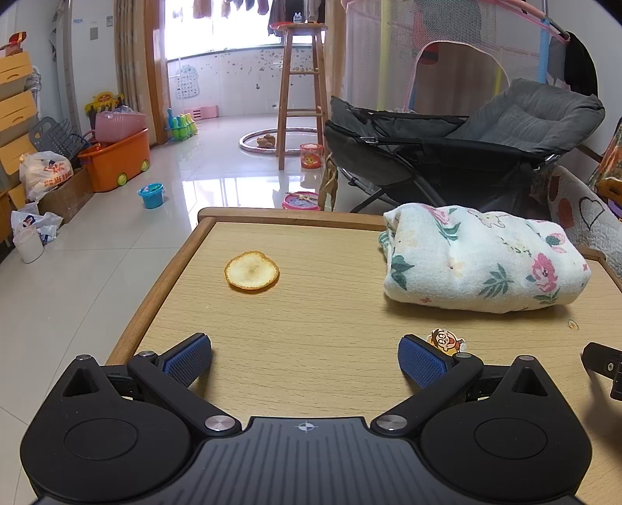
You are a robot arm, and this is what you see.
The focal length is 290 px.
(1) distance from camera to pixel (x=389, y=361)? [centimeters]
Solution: 16 centimeters
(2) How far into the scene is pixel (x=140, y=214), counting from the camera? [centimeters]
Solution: 127 centimeters
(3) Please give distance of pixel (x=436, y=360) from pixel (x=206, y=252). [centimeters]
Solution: 20 centimeters
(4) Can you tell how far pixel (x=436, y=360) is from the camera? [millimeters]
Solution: 107 millimeters
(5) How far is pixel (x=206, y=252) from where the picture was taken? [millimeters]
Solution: 236 millimeters
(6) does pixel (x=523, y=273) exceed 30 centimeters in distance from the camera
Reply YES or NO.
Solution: NO
